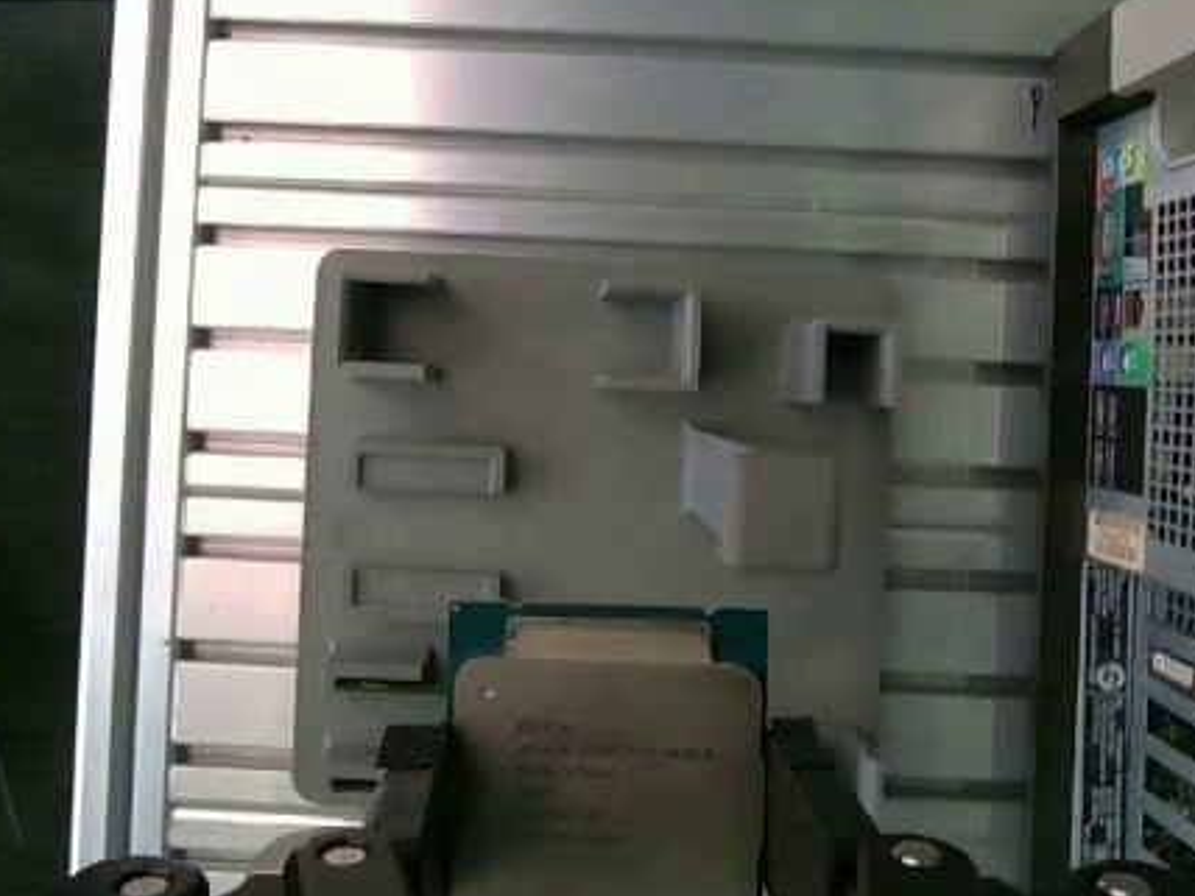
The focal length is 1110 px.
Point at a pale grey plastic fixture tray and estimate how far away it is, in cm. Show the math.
Position in the image: (540, 428)
Endpoints: (305, 525), (883, 535)
Span in the image = √((883 - 305)² + (535 - 525)²) = 578 px
Actual span ≈ 21.7 cm
Depth = focal length × actual span / span in the image = 1110 × 21.7 / 578 = 41.7 cm
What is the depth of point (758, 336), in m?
0.419
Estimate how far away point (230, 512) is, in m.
0.425
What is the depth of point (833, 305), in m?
0.419
